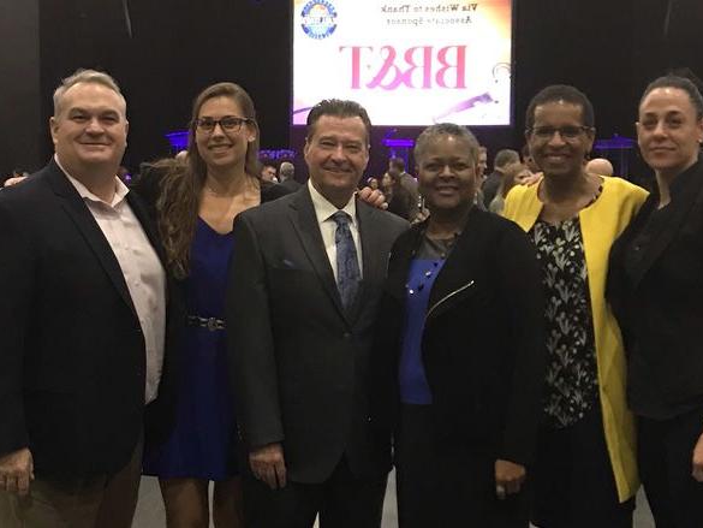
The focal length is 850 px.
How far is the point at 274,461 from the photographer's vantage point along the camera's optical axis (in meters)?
2.15

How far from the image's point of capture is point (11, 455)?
2.00 m

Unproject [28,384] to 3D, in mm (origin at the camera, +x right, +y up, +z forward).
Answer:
(-780, -290, 2077)

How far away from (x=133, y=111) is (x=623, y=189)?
13.3 metres

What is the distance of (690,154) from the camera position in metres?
2.17

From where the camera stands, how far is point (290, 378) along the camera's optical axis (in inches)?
86.2

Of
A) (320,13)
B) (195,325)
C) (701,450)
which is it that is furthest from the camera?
(320,13)

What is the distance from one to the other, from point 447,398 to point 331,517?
0.51 meters

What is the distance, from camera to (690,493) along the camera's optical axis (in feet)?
6.88

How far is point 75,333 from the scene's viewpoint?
2.08 metres

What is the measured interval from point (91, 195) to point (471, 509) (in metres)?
1.25

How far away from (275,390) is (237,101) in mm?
884

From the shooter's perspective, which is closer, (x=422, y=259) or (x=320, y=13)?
(x=422, y=259)

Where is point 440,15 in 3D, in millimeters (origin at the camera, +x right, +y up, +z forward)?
(1297, 3626, 12414)

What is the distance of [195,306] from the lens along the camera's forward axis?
246cm

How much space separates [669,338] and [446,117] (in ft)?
34.7

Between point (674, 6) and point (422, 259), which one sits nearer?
point (422, 259)

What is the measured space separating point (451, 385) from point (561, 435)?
385 mm

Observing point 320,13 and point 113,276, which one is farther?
point 320,13

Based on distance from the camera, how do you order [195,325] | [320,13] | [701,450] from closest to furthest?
[701,450], [195,325], [320,13]

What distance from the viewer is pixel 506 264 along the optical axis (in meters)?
2.07

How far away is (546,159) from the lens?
2.30 metres

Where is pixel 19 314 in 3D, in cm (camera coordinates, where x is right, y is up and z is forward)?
(-77, -12, 200)
